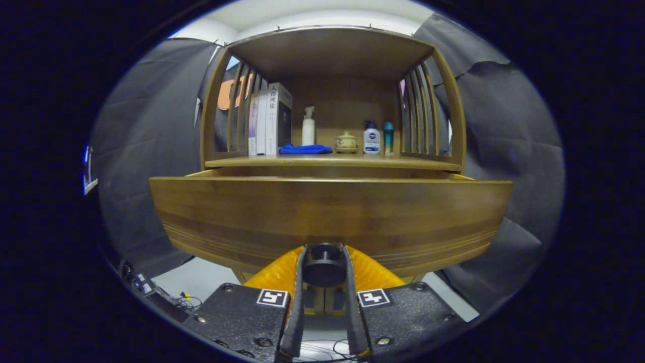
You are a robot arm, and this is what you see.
The distance from the camera to the drawer near (330,212) comes out to 138 mm.
Of the two, the surface at (445,136) and the surface at (324,71), the one nearest the camera is the surface at (324,71).
Of the two, the surface at (243,162) and the surface at (239,199), the one nearest the camera is the surface at (239,199).
The surface at (243,162) lies at a distance from the drawer near (330,212) of about 209 mm.
Seen from the camera, the surface at (352,229) lies at a depth of 141 mm.
